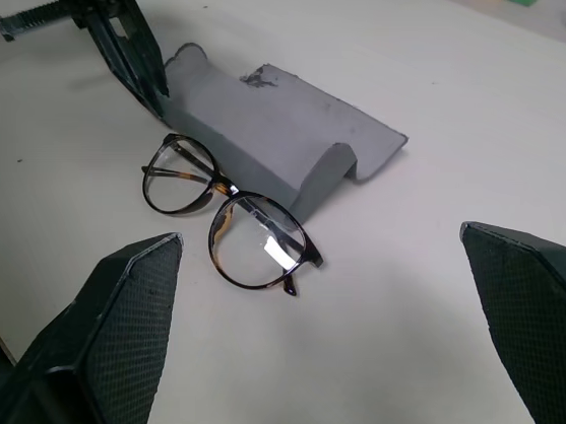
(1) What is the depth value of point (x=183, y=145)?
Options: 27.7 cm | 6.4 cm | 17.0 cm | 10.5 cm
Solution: 27.7 cm
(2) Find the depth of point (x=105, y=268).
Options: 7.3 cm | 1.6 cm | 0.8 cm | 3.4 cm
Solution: 7.3 cm
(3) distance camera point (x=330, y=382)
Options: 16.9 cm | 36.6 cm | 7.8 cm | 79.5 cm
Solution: 16.9 cm
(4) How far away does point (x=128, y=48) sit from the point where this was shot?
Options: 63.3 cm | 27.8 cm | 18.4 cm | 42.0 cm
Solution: 27.8 cm
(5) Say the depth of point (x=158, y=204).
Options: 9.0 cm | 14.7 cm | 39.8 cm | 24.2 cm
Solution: 24.2 cm
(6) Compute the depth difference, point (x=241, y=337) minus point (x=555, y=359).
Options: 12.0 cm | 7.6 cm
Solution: 12.0 cm
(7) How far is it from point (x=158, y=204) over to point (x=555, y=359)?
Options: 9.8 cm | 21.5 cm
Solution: 21.5 cm
